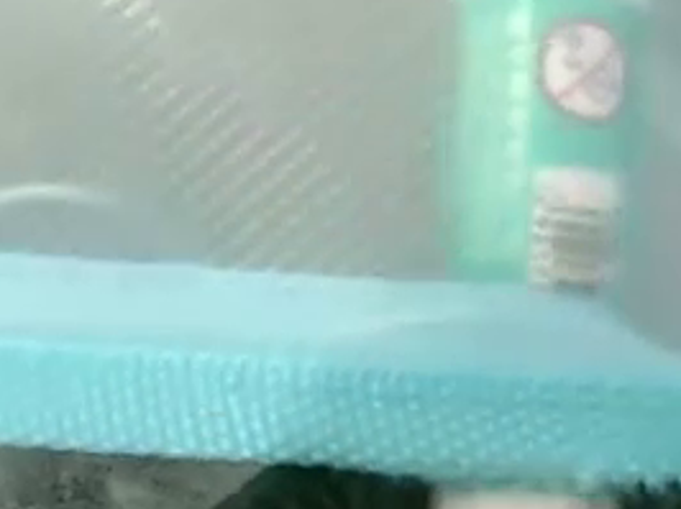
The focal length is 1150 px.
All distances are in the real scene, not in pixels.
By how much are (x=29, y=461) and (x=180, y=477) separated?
0.029m

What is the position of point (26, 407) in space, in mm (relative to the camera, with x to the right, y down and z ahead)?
(-33, 16, 131)

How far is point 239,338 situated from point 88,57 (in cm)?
7.8

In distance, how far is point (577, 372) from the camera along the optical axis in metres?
0.113

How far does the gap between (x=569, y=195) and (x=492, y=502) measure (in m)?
0.037

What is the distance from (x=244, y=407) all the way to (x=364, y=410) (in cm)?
1.2

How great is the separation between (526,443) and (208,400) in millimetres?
33

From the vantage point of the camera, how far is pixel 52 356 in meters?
0.130

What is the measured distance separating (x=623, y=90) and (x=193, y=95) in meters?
0.074

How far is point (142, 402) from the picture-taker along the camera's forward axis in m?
0.127

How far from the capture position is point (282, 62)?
18.0 cm

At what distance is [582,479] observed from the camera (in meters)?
0.114

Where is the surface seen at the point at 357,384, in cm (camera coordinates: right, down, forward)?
(0.2, 1.3, 11.7)

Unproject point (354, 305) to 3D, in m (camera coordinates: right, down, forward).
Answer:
(0.002, 0.006, 0.127)

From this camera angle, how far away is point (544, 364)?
0.114 meters

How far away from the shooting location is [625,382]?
11.2cm

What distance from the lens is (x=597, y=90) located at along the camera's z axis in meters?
0.133

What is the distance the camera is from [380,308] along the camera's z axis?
0.413ft
